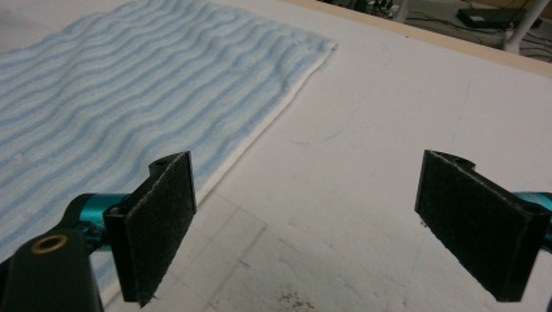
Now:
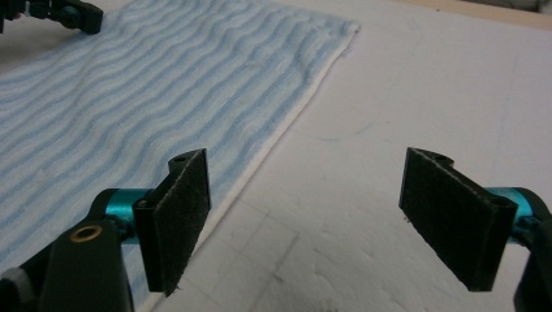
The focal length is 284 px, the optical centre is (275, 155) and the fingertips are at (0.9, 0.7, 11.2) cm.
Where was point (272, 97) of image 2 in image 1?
[251, 101]
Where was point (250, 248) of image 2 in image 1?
[220, 237]
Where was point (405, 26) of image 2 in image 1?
[377, 48]
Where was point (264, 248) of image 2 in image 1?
[234, 237]
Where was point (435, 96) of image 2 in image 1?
[399, 111]
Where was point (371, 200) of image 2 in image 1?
[335, 198]
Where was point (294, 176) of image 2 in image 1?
[267, 173]
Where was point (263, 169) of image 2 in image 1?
[238, 166]
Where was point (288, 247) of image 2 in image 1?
[256, 237]
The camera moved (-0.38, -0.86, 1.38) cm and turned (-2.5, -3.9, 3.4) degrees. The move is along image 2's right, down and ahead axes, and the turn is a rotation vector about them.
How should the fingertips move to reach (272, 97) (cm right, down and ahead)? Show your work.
Match in image 1: (251, 101)
Lens distortion: small
Without the rotation = (251, 101) rotated by (2.5, 3.9, -3.4) degrees = (267, 89)
Shift in y = 89 − 97 = -8 px, too small to triangulate
Depth by eye ≈ 21.1 cm
Right of the camera = (x − centre x) × depth / focal length = (272 − 275) × 21.1 / 284 = -0.2 cm
Down from the camera = (y − centre y) × depth / focal length = (97 − 155) × 21.1 / 284 = -4.3 cm
From the fingertips = (right, down, depth) − fingertips = (-0.2, -4.3, 21.1) − (0.9, 0.7, 11.2) = (-1.1, -5.0, 9.9) cm
Is that point where the fingertips would close? no
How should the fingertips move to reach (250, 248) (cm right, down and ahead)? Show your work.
Match in image 1: (220, 237)
Lens distortion: small
Without the rotation = (220, 237) rotated by (2.5, 3.9, -3.4) degrees = (245, 225)
Shift in y = 225 − 248 = -23 px
Pixels from centre = 225 − 155 = 70 px
Depth = (focal length × move down − pixels from centre × move ahead) / shift = (284 × (-0.86) − 70 × 1.38) / (-23) = (-244.24 − 96.6) / (-23) = -340.84 / (-23) = 14.8 cm
Right of the camera = (x − centre x) × depth / focal length = (250 − 275) × 14.8 / 284 = -1.3 cm
Down from the camera = (y − centre y) × depth / focal length = (248 − 155) × 14.8 / 284 = 4.8 cm
From the fingertips = (right, down, depth) − fingertips = (-1.3, 4.8, 14.8) − (0.9, 0.7, 11.2) = (-2.2, 4.1, 3.6) cm
Is that point where the fingertips would close? no
